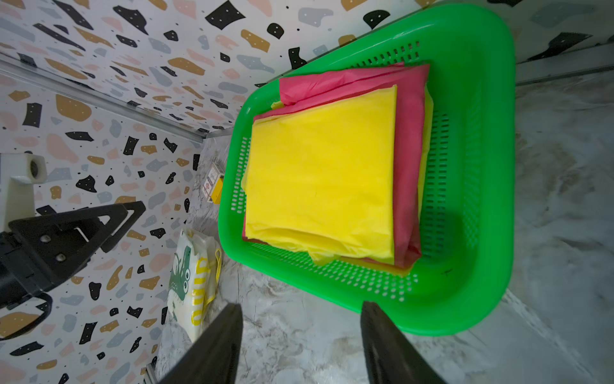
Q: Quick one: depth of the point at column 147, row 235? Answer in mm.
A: Close to 688 millimetres.
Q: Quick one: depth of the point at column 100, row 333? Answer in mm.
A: Close to 621 millimetres.
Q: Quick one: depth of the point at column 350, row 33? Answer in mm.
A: Close to 256 millimetres.
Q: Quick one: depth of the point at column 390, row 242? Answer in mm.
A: Close to 216 millimetres.
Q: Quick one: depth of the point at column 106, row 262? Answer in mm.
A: Close to 620 millimetres.
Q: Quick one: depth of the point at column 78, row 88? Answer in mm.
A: Close to 533 millimetres.
